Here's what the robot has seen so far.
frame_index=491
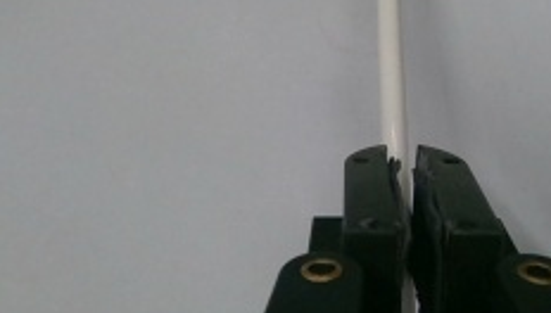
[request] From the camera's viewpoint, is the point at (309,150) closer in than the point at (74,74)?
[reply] yes
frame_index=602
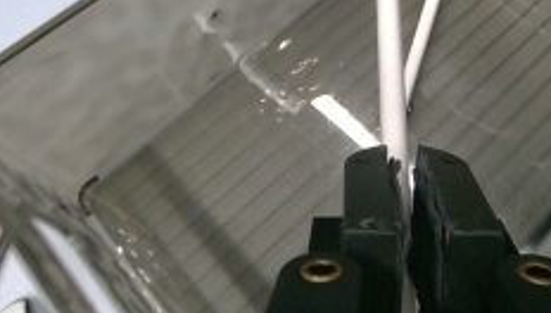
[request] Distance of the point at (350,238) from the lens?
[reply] roughly 0.075 m
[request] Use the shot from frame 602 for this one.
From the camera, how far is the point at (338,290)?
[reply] roughly 0.064 m
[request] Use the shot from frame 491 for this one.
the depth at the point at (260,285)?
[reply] roughly 0.140 m
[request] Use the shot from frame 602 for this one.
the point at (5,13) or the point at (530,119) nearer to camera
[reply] the point at (530,119)
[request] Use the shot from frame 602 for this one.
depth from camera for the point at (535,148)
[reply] roughly 0.197 m
